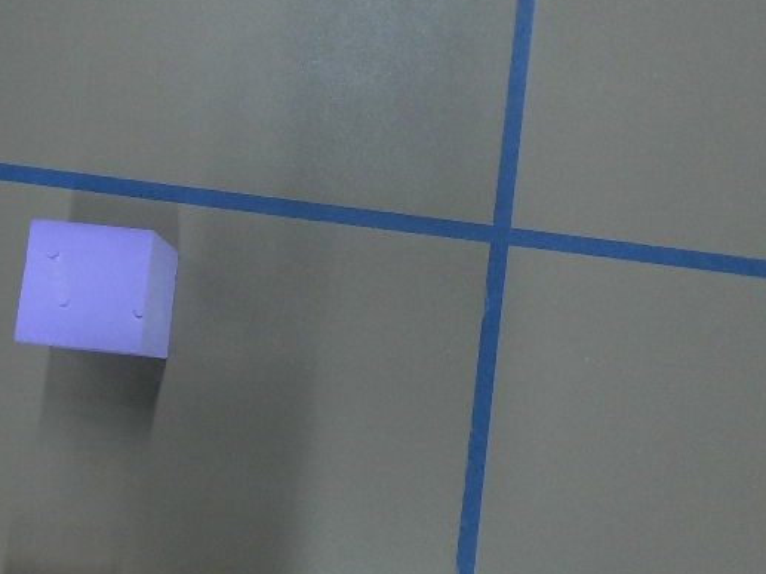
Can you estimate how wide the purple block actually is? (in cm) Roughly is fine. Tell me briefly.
The width of the purple block is 8cm.

